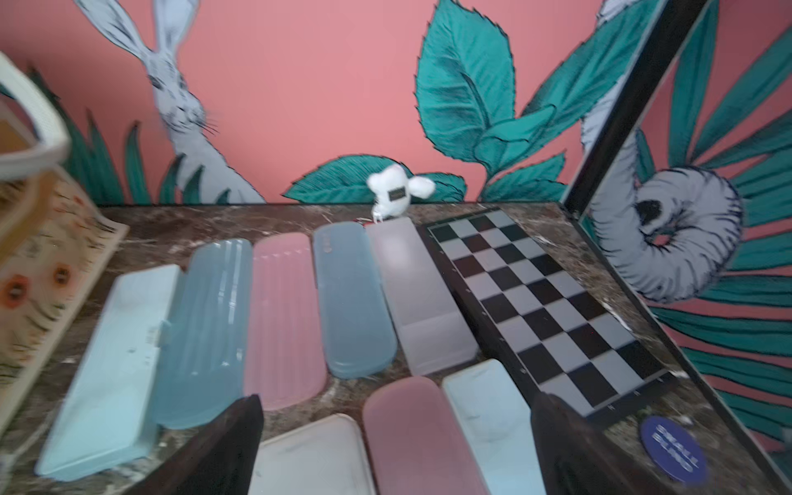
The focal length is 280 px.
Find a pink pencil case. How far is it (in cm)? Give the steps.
Position in the image: (284, 361)
Edges: (248, 325), (319, 317)
Apparent size = √((319 - 248)² + (325 - 317)²) = 71 px
True size ≈ 7.3 cm
Depth = focal length · true size / apparent size = 280 · 7.3 / 71 = 28.8 cm
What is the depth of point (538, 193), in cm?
53.8
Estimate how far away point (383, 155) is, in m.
0.48
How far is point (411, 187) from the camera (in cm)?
43.9
